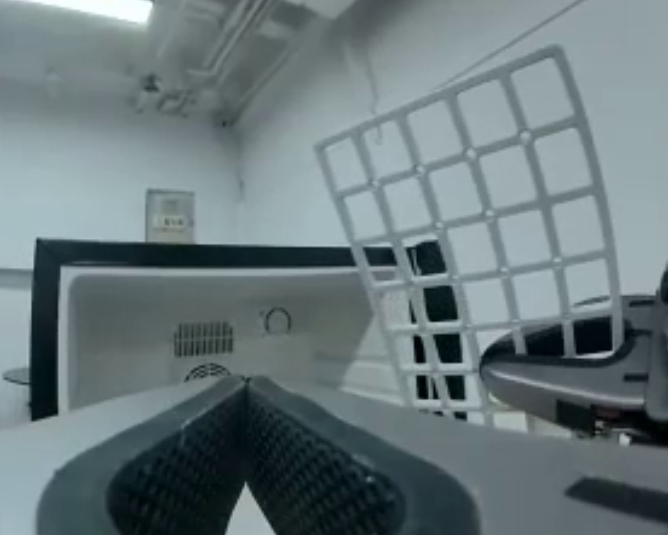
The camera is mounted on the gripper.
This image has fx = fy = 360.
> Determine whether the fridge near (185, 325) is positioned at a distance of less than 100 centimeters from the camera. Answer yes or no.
yes
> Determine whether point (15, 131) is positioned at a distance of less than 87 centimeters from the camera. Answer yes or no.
no
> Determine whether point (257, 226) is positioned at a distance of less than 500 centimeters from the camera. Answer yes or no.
yes
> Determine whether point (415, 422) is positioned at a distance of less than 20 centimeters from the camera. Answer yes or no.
yes
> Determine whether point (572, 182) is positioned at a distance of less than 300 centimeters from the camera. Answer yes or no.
yes
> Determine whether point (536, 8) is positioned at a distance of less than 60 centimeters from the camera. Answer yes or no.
no
